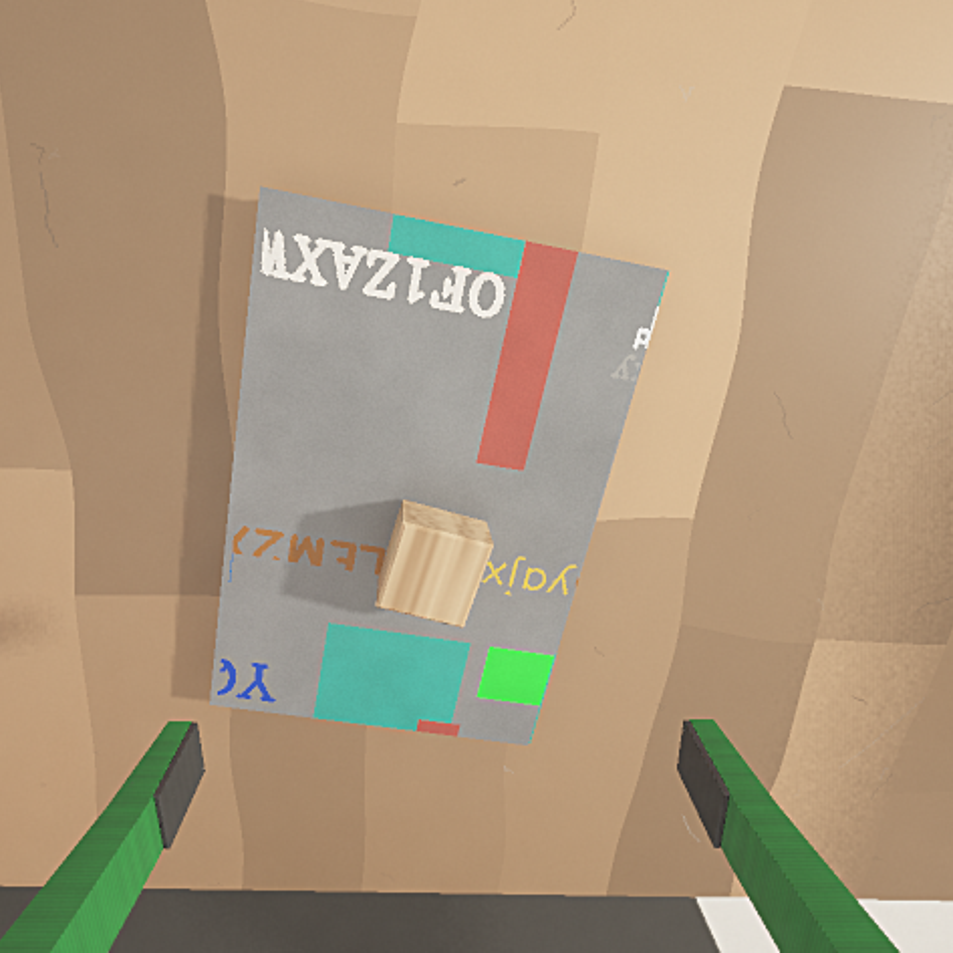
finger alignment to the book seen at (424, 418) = left: 0.4 centimeters; up: 4.3 centimeters
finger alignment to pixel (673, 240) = right: 7.0 centimeters; up: 9.4 centimeters
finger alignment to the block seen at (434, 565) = left: 0.1 centimeters; up: 0.3 centimeters
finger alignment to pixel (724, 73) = right: 7.8 centimeters; up: 13.7 centimeters
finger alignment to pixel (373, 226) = left: 1.8 centimeters; up: 9.7 centimeters
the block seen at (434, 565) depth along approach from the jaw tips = 6.9 centimeters
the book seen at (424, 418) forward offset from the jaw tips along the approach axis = 8.8 centimeters
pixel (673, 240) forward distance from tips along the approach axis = 10.1 centimeters
